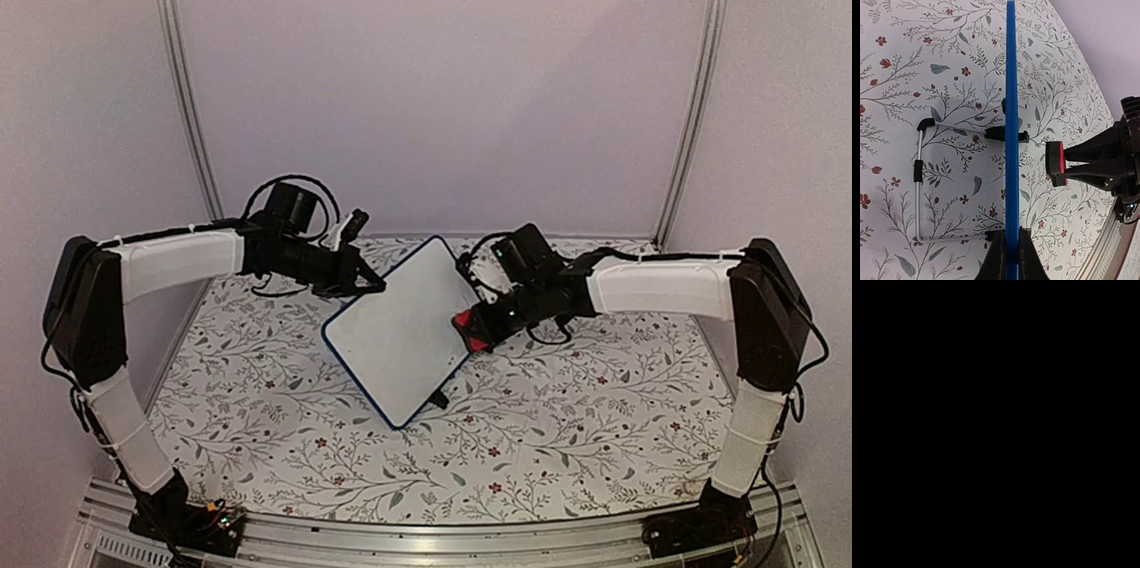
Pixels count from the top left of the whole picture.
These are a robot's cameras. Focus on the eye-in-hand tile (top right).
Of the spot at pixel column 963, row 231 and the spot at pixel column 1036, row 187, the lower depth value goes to the spot at pixel column 963, row 231.
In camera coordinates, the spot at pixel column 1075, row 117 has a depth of 46.6 centimeters.
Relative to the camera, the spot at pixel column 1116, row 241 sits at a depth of 48.0 centimeters.
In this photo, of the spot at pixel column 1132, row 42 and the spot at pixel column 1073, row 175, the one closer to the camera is the spot at pixel column 1073, row 175.
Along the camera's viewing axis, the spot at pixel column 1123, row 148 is 19.1 centimeters out.
